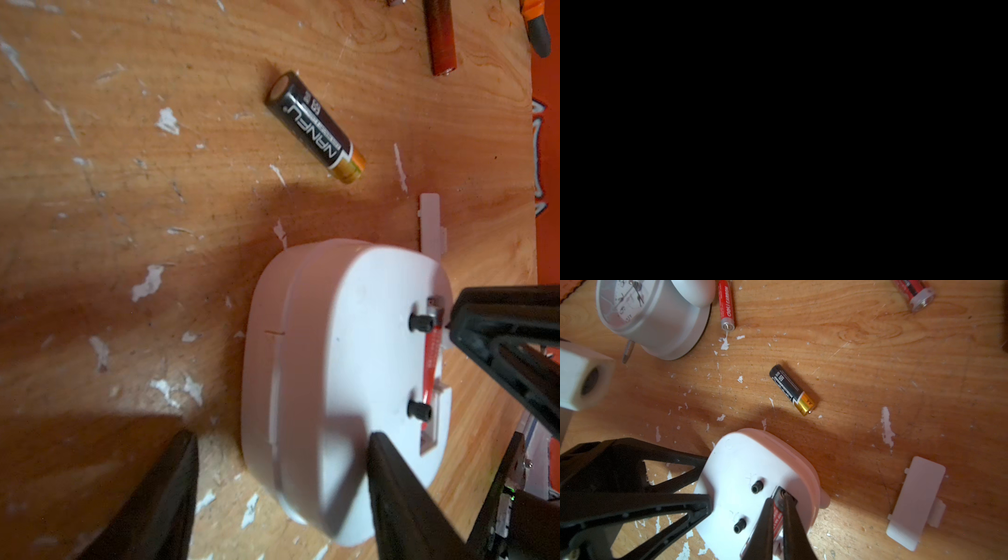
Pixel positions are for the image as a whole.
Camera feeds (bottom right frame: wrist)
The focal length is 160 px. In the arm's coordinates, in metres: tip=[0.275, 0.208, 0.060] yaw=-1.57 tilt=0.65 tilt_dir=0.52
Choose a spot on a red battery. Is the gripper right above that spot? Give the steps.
Red battery: pixel (777, 518)
Going straight down, the gripper lands at: (780, 506)
Gap right in the picture ≈ 0.000 m
Gap up in the picture ≈ -0.003 m
Picture right, in the arm's axes = (cos(yaw), sin(yaw)) = (cos(-1.57), sin(-1.57)) = (0.001, -1.000)
Picture up, in the arm's axes = (-sin(yaw), cos(yaw)) = (1.000, 0.001)
Move = gap right * picture right + gap up * picture up = 0.000 * (0.001, -1.000) + (-0.003) * (1.000, 0.001) = (-0.003, 0.000) m
Target = tip + move = (0.275, 0.208) + (-0.003, 0.000) = (0.272, 0.208) m
Length of the move = sqrt((-0.003)^2 + 0.000^2) = 0.003 m
Lined up (within 0.02 m)? 0.003 < 0.02, so yes
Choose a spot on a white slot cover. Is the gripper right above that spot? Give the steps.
White slot cover: pixel (916, 505)
Going straight down, the gripper lands at: (780, 506)
Gap right in the picture ≈ 0.083 m
Gap up in the picture ≈ -0.004 m
Picture right, in the arm's axes = (cos(yaw), sin(yaw)) = (cos(-1.57), sin(-1.57)) = (0.001, -1.000)
Picture up, in the arm's axes = (-sin(yaw), cos(yaw)) = (1.000, 0.001)
Move = gap right * picture right + gap up * picture up = 0.083 * (0.001, -1.000) + (-0.004) * (1.000, 0.001) = (-0.004, -0.083) m
Target = tip + move = (0.275, 0.208) + (-0.004, -0.083) = (0.271, 0.125) m
Length of the move = sqrt((-0.004)^2 + (-0.083)^2) = 0.083 m
Lined up (within 0.02 m)? 0.083 >= 0.02, so no
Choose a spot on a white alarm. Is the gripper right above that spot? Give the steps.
White alarm: pixel (744, 464)
Going straight down, the gripper lands at: (780, 506)
Gap right in the picture ≈ -0.029 m
Gap up in the picture ≈ 0.020 m
Picture right, in the arm's axes = (cos(yaw), sin(yaw)) = (cos(-1.57), sin(-1.57)) = (0.001, -1.000)
Picture up, in the arm's axes = (-sin(yaw), cos(yaw)) = (1.000, 0.001)
Move = gap right * picture right + gap up * picture up = -0.029 * (0.001, -1.000) + 0.020 * (1.000, 0.001) = (0.020, 0.029) m
Target = tip + move = (0.275, 0.208) + (0.020, 0.029) = (0.295, 0.237) m
Length of the move = sqrt(0.020^2 + 0.029^2) = 0.035 m
Lined up (within 0.02 m)? 0.035 >= 0.02, so no
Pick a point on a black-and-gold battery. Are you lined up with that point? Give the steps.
Black-and-gold battery: pixel (791, 389)
Going straight down, the gripper lands at: (780, 506)
Gap right in the picture ≈ -0.003 m
Gap up in the picture ≈ 0.075 m
Picture right, in the arm's axes = (cos(yaw), sin(yaw)) = (cos(-1.57), sin(-1.57)) = (0.001, -1.000)
Picture up, in the arm's axes = (-sin(yaw), cos(yaw)) = (1.000, 0.001)
Move = gap right * picture right + gap up * picture up = -0.003 * (0.001, -1.000) + 0.075 * (1.000, 0.001) = (0.075, 0.003) m
Target = tip + move = (0.275, 0.208) + (0.075, 0.003) = (0.350, 0.211) m
Length of the move = sqrt(0.075^2 + 0.003^2) = 0.075 m
Lined up (within 0.02 m)? 0.075 >= 0.02, so no
